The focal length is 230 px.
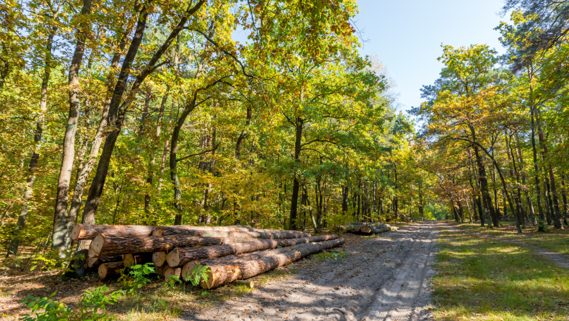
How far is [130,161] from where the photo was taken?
9411 mm

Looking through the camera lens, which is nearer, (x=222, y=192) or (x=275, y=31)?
(x=275, y=31)

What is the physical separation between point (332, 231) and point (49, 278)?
53.6 ft

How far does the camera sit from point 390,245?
510 inches

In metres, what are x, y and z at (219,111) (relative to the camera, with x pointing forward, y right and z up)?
(13.68, -3.81, 2.88)

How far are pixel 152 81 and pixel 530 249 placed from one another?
54.6 ft

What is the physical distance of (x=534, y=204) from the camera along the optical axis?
2733 cm

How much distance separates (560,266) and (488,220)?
17353 mm

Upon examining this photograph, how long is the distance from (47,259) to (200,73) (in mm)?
8932

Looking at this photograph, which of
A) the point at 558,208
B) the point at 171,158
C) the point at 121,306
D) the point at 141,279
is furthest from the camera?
the point at 558,208

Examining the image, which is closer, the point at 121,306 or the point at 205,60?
the point at 121,306

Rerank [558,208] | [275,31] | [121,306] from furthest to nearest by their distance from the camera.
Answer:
1. [558,208]
2. [275,31]
3. [121,306]

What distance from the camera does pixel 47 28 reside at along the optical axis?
8.30 m

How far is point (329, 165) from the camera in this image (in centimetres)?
1304

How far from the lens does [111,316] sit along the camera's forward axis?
3.96 m

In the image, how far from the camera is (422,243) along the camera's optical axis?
548 inches

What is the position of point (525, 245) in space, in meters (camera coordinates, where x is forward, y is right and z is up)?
(11.13, 12.03, -4.20)

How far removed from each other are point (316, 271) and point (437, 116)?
673 inches

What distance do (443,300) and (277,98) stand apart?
670cm

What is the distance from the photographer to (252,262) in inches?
255

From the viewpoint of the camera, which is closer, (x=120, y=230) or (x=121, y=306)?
(x=121, y=306)

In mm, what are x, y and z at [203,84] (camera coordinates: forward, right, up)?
(9539, -3293, 3124)

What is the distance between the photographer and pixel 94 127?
10.3m
